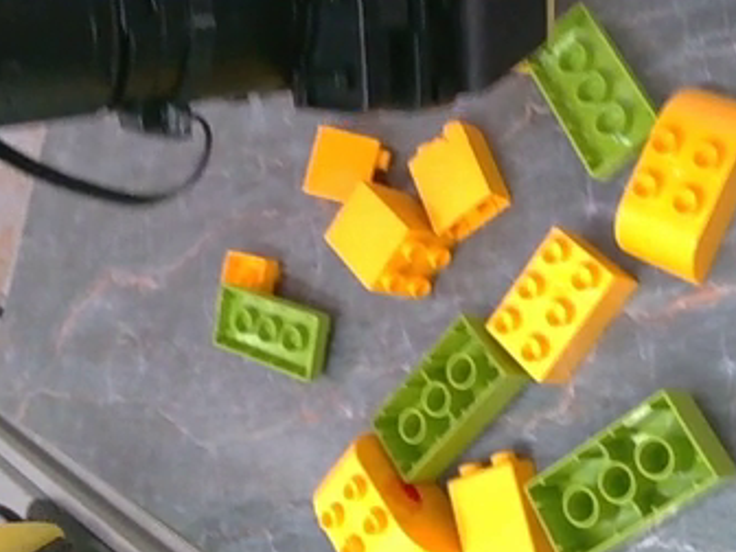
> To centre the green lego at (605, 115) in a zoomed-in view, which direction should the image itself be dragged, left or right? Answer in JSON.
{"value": "left"}
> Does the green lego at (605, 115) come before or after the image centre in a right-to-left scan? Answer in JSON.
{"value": "before"}
